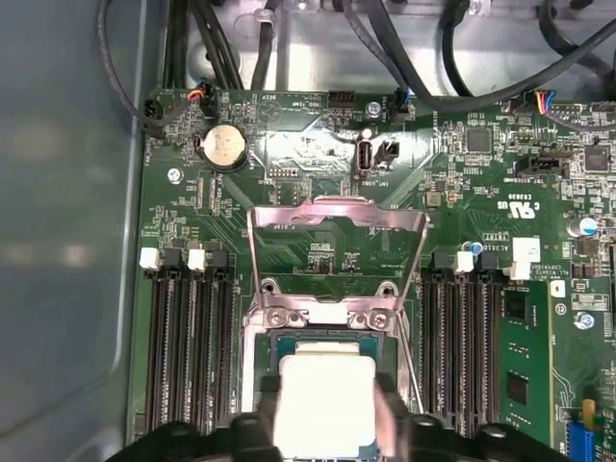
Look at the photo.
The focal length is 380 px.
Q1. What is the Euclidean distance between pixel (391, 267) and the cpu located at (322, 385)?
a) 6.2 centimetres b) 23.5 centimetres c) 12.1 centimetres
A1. a) 6.2 centimetres

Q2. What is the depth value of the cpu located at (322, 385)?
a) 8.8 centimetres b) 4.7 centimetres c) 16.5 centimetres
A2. c) 16.5 centimetres

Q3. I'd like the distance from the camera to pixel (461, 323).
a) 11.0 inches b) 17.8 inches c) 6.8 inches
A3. c) 6.8 inches

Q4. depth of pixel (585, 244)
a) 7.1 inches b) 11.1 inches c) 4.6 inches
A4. a) 7.1 inches

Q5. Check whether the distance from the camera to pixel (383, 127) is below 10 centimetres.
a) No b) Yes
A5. a) No

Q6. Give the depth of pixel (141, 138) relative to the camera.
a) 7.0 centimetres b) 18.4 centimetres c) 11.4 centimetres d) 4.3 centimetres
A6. b) 18.4 centimetres

